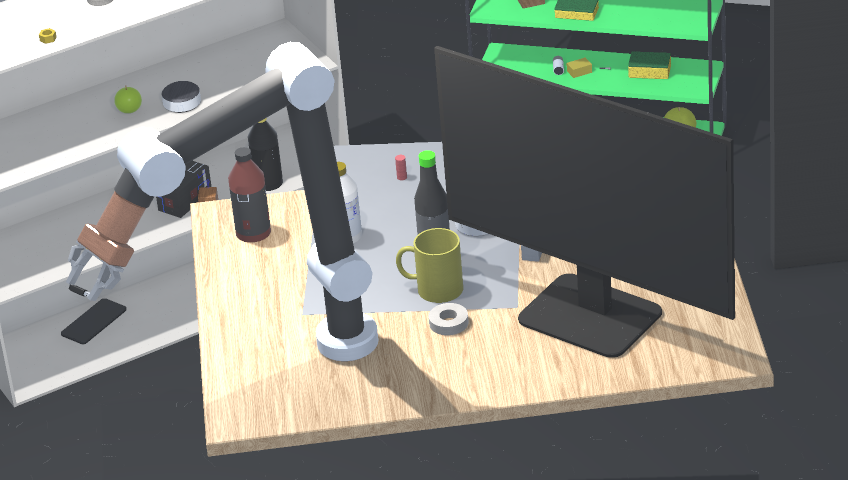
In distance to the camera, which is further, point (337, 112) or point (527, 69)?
point (527, 69)

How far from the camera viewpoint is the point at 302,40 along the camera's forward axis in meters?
6.523

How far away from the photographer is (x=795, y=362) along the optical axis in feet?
20.843

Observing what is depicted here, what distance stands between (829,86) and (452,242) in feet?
4.971

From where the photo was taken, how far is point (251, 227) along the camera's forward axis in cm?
532.3

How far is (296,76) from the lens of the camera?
15.287ft

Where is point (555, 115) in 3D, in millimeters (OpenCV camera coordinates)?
(225, -213, 4858)

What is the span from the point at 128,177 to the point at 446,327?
2.324 feet

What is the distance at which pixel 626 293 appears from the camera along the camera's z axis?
5.113m

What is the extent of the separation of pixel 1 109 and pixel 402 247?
1.529 meters

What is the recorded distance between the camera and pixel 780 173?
6478mm

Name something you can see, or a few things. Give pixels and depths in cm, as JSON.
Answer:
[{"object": "mug", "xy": [435, 265], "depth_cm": 509.8}]

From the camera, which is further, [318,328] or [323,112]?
[318,328]

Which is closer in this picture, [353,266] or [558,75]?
[353,266]

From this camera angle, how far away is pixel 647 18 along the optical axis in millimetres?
6870

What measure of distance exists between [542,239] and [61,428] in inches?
67.58

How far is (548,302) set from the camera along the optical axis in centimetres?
510.8

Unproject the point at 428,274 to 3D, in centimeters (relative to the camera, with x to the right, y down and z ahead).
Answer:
(0.8, 6.2, 511.5)
